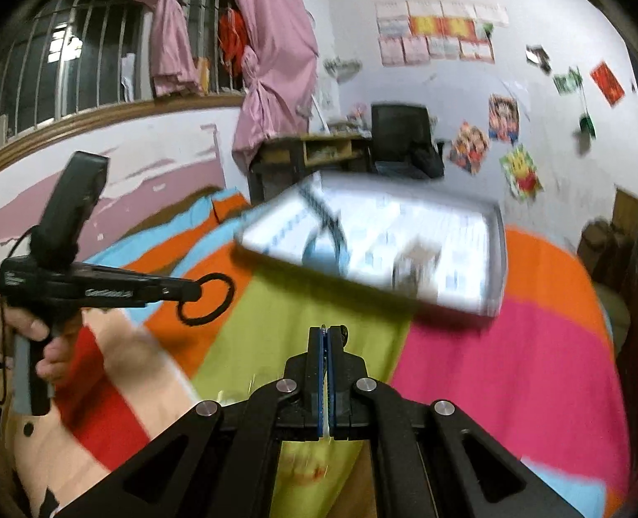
Operator: Could you work out the distance between the surface at [278, 277] and the surface at [402, 237]?
A: 91 mm
B: 172 mm
C: 49 mm
D: 322 mm
Robot: B
Operator: please estimate depth for the surface at [293, 77]
A: 1373 mm
B: 2565 mm
Robot: A
Operator: Which lies at a shorter distance from the camera: the surface at [307, 210] or the surface at [213, 101]?
A: the surface at [213, 101]
B: the surface at [307, 210]
Robot: B
Operator: How far off is the surface at [349, 130] from whoever took this picture?
A: 2639 mm
B: 1673 mm
C: 1061 mm
D: 673 mm
Robot: B
